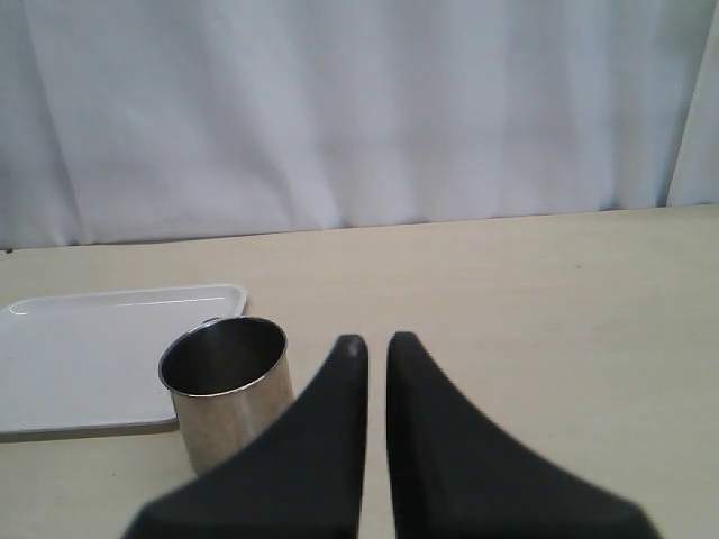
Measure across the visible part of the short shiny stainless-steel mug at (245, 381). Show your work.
Physical size ≈ 7.4 cm
Opposite edges: (174, 407), (288, 366)
Size in the image = √((288 − 174)² + (407 − 366)²) = 121 px
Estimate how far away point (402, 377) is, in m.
0.095
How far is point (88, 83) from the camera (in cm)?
65.2
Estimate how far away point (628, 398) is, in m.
0.404
